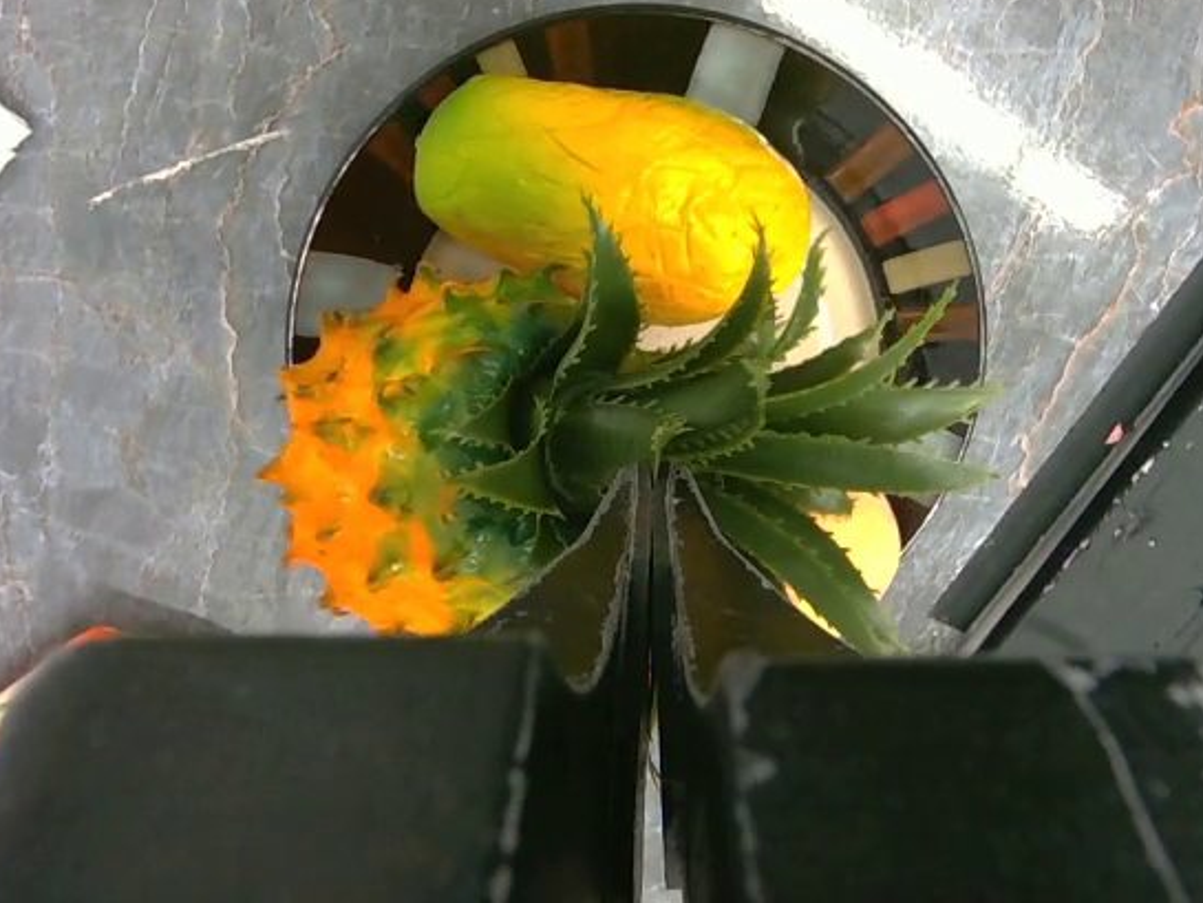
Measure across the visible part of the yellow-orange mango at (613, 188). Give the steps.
Actual size: about 10.3 cm
Edges: (434, 115), (802, 266)
Apparent size = sqrt((802 - 434)^2 + (266 - 115)^2) = 398 px
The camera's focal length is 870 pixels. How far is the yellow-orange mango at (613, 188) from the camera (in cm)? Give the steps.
Depth = focal length * actual size / apparent size = 870 * 10.3 / 398 = 22.5 cm
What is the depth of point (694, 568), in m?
0.10
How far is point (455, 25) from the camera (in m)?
0.27
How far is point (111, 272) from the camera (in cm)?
28.1
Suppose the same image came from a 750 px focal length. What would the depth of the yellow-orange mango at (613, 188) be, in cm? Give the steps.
Depth = focal length * actual size / apparent size = 750 * 10.3 / 398 = 19.4 cm
